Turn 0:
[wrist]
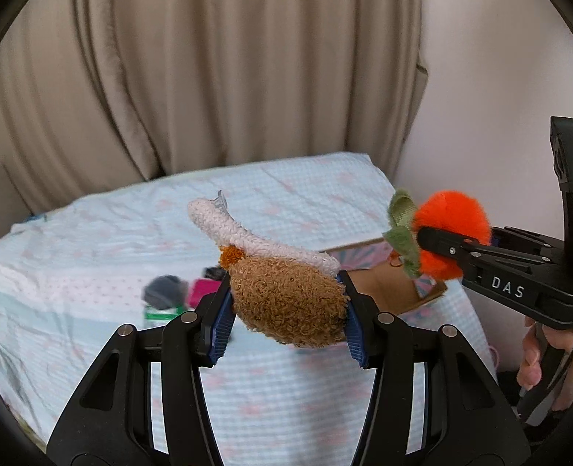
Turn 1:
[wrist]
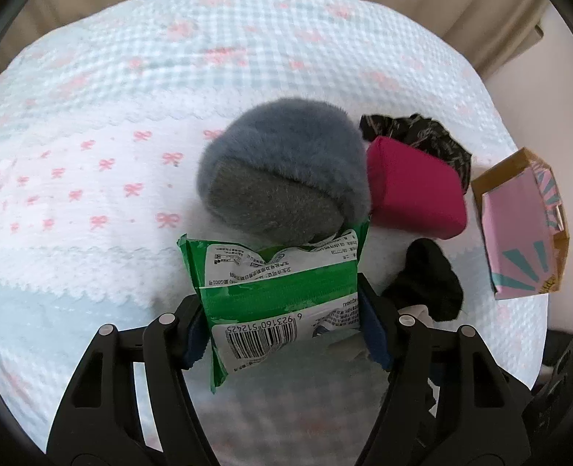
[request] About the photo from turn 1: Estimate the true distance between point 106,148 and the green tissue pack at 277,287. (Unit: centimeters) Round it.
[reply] ~17 centimeters
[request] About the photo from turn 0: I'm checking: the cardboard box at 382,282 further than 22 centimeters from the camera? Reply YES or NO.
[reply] YES
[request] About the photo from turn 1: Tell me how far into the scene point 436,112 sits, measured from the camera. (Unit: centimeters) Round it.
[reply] ~24 centimeters
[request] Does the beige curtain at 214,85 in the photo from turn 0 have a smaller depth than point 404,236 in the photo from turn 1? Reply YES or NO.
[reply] NO
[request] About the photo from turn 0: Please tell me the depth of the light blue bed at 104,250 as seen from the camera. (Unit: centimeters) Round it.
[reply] ~55 centimeters
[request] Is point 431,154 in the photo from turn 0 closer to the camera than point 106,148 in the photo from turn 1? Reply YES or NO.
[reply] NO
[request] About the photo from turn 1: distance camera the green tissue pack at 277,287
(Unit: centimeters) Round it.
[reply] ~9 centimeters
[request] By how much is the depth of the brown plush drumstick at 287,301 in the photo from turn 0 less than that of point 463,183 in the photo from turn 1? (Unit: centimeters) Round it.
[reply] 9 centimeters
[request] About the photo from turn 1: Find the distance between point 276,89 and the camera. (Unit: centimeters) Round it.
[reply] ~17 centimeters
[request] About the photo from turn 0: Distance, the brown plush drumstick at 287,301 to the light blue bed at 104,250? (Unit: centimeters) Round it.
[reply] ~74 centimeters
